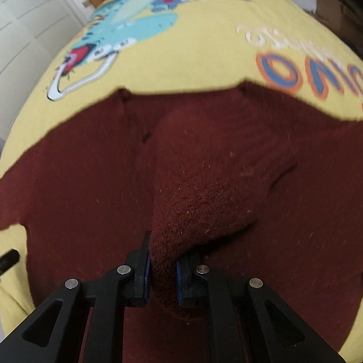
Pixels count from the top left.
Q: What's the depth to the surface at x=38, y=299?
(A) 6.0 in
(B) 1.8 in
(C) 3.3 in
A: (A) 6.0 in
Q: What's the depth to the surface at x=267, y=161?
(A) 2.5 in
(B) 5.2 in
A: (B) 5.2 in
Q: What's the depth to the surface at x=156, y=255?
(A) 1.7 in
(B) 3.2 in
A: (B) 3.2 in
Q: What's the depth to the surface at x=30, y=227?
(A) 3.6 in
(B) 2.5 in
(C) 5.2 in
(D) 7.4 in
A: (D) 7.4 in
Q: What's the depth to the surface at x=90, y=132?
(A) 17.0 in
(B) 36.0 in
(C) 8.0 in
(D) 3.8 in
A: (C) 8.0 in
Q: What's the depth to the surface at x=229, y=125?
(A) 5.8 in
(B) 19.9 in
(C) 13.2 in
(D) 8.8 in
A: (A) 5.8 in
